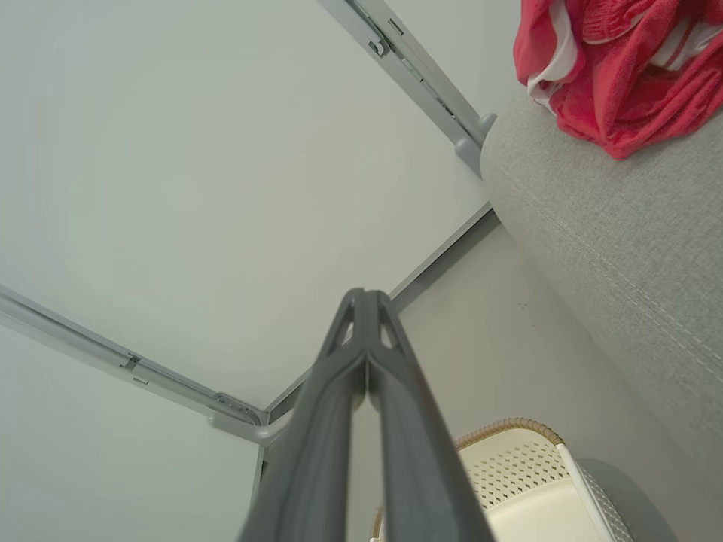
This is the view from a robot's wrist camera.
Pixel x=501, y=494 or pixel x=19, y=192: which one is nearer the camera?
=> Pixel x=501, y=494, I think.
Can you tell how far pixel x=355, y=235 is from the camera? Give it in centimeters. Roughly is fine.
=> Pixel x=355, y=235 sits about 87 cm away.
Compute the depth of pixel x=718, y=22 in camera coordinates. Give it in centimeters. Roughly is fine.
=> 20 cm, roughly.
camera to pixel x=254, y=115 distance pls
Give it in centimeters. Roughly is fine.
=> Around 72 cm.
